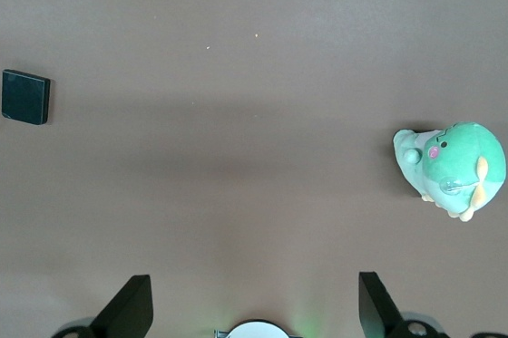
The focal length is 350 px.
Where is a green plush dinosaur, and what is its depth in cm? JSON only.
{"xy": [454, 167], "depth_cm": 44.5}
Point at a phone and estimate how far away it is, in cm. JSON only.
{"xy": [25, 97], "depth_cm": 60.1}
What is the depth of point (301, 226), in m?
0.664
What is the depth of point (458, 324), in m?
0.711
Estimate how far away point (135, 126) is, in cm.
62.4
